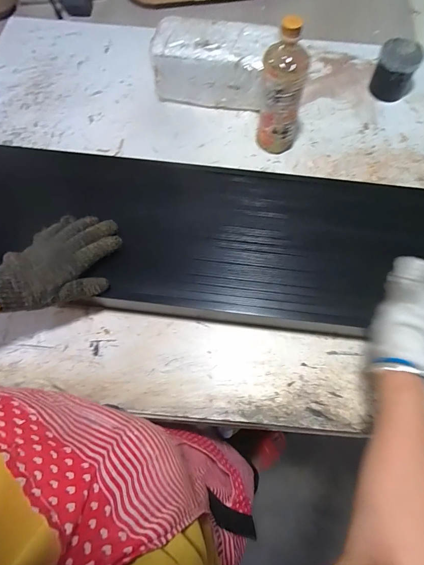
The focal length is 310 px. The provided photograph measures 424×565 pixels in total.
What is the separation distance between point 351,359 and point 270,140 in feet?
1.365

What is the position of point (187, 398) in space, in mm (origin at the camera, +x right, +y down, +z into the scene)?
(-30, 168, 448)

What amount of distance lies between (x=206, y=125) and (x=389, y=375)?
22.85 inches

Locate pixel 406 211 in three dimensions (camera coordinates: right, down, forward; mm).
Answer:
(310, -111, 463)

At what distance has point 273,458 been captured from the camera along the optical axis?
113.5 centimetres

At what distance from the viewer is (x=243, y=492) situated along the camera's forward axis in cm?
45.3

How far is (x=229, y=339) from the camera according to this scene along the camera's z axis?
0.475m

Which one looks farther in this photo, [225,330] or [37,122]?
[37,122]

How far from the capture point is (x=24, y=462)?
0.190 m

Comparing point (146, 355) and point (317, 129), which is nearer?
point (146, 355)

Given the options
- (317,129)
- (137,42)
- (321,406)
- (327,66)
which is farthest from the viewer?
(137,42)

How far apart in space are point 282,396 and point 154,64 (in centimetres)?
64.0

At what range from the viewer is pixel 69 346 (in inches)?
19.64

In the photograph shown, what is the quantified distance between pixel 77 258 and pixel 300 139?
1.539 feet

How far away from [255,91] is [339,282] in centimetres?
41.6

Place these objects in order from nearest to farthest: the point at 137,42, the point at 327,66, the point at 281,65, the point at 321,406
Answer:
the point at 321,406 → the point at 281,65 → the point at 327,66 → the point at 137,42

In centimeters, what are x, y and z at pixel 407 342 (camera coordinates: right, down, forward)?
(22.2, 6.9, 32.3)

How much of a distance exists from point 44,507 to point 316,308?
35.7 cm

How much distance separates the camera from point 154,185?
1.741 ft

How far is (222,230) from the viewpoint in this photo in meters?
0.482

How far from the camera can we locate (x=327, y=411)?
0.421 meters

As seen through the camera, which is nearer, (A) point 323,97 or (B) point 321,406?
(B) point 321,406

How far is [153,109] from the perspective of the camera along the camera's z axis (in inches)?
27.28
